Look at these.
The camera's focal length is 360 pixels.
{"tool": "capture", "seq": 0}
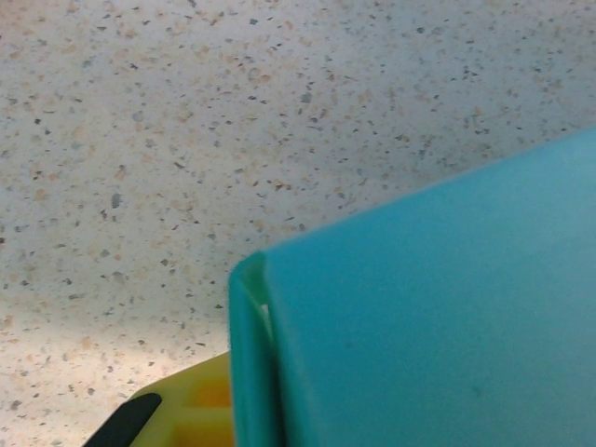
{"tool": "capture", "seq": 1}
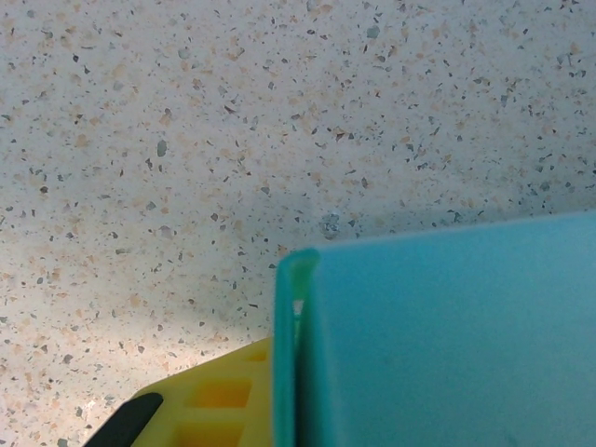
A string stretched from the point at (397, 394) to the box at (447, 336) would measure 58 mm.
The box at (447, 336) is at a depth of 118 mm.
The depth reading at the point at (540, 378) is 112 mm.
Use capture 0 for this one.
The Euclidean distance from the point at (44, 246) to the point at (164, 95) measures 72 mm.
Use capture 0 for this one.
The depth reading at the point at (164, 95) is 142 mm.
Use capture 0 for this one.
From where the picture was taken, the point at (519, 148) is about 162 mm away.
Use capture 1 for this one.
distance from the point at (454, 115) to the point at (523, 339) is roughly 81 mm
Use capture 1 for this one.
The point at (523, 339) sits 117 mm from the camera.
